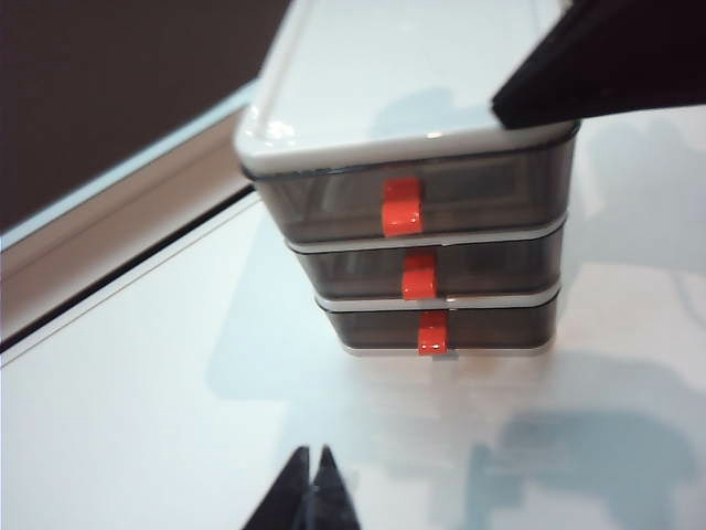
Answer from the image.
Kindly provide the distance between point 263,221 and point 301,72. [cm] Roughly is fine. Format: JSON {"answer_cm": 21}
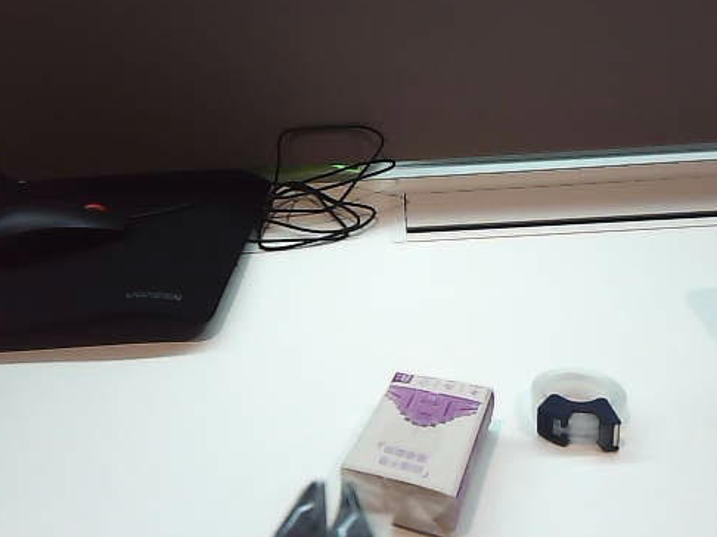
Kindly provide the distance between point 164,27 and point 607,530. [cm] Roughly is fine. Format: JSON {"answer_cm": 55}
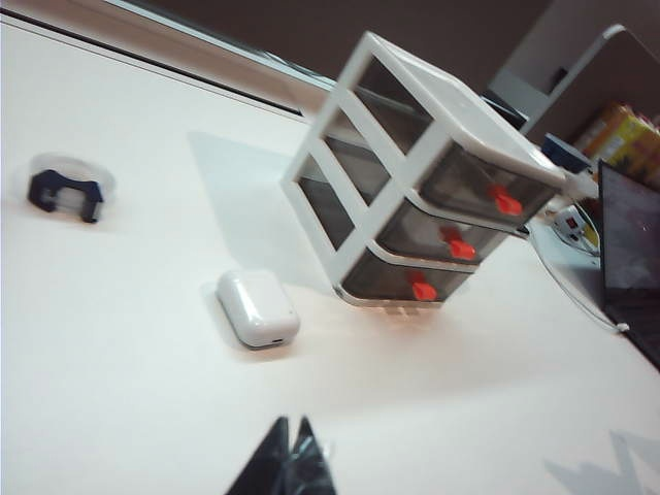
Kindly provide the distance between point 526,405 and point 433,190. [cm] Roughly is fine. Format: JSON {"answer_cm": 21}
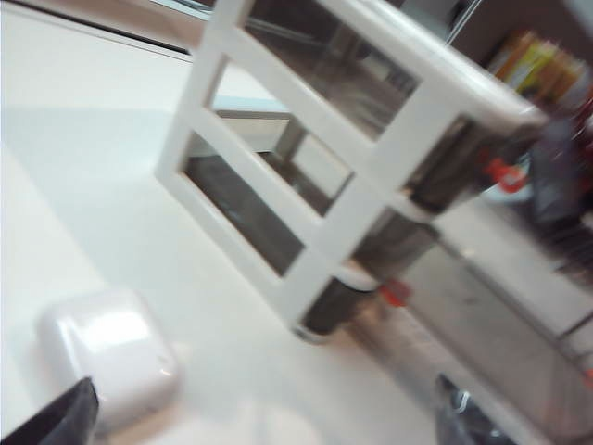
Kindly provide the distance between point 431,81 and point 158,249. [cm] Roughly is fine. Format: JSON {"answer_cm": 17}
